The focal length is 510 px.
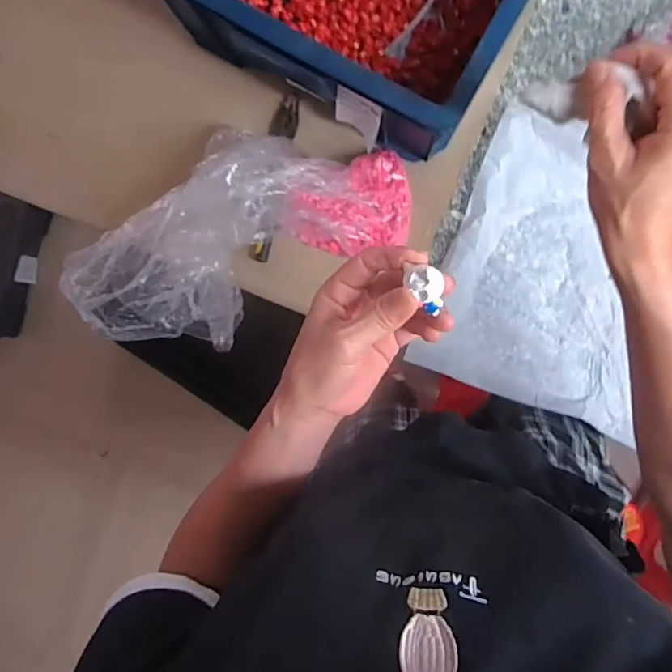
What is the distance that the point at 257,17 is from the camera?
0.453 metres

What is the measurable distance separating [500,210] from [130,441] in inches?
48.31

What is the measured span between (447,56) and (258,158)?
249 mm

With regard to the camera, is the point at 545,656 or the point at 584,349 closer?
the point at 545,656

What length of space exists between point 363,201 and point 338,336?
0.294m

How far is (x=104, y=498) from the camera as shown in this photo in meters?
1.445

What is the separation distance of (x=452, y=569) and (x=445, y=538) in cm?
2.4

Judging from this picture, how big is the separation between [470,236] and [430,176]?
0.088 metres

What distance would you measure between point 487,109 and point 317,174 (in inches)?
9.11

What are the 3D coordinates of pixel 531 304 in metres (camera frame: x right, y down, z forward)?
(0.232, -0.037, 0.612)

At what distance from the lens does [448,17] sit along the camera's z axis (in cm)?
57.3

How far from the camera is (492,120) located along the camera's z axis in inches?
23.71

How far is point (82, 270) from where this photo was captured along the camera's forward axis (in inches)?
21.96

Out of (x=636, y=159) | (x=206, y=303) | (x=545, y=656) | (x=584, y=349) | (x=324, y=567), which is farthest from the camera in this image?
(x=584, y=349)

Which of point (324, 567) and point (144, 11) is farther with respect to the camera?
point (144, 11)

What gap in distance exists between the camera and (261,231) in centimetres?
61.5

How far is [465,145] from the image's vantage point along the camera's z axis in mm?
605

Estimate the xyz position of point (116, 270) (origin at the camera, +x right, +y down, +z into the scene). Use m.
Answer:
(-0.226, -0.068, 0.531)

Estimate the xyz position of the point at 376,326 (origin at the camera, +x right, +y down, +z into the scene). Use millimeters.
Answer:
(25, -6, 313)

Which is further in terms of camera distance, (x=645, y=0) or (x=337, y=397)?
(x=645, y=0)

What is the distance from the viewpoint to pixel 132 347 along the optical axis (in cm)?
110.4

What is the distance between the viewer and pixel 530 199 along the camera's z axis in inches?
23.56

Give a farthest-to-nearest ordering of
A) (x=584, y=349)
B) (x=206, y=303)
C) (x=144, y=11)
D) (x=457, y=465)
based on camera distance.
(x=144, y=11), (x=584, y=349), (x=206, y=303), (x=457, y=465)
